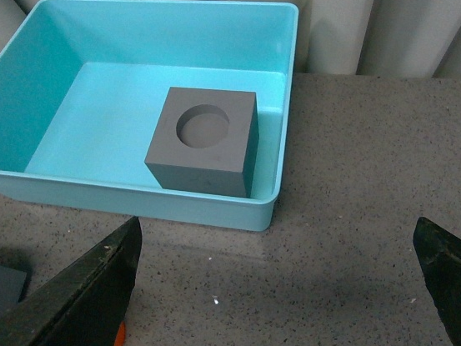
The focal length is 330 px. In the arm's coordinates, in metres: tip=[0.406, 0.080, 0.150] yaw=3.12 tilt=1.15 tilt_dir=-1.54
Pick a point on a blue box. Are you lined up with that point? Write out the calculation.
Blue box: at (72, 95)
Where the gripper would land if lowered vertically: (280, 332)
Error right in the picture ~ -0.269 m
Error up in the picture ~ 0.282 m
Picture right, in the arm's axes = (cos(yaw), sin(yaw)) = (cos(3.12), sin(3.12)) = (-1.000, 0.022)
Picture up, in the arm's axes = (-sin(yaw), cos(yaw)) = (-0.022, -1.000)
Move = error right * picture right + error up * picture up = -0.269 * (-1.000, 0.022) + 0.282 * (-0.022, -1.000) = (0.263, -0.288) m
Target = tip + move = (0.406, 0.080) + (0.263, -0.288) = (0.669, -0.208) m
Length of the move = sqrt(0.263**2 + (-0.288)**2) = 0.390 m
Lined up (within 0.02 m)? 0.390 >= 0.02, so no
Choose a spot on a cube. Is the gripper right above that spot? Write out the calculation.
Cube: at (203, 147)
Where the gripper would land if lowered vertically: (280, 332)
Error right in the picture ~ -0.062 m
Error up in the picture ~ 0.143 m
Picture right, in the arm's axes = (cos(yaw), sin(yaw)) = (cos(3.12), sin(3.12)) = (-1.000, 0.022)
Picture up, in the arm's axes = (-sin(yaw), cos(yaw)) = (-0.022, -1.000)
Move = error right * picture right + error up * picture up = -0.062 * (-1.000, 0.022) + 0.143 * (-0.022, -1.000) = (0.059, -0.144) m
Target = tip + move = (0.406, 0.080) + (0.059, -0.144) = (0.465, -0.064) m
Length of the move = sqrt(0.059**2 + (-0.144)**2) = 0.156 m
Lined up (within 0.02 m)? 0.156 >= 0.02, so no
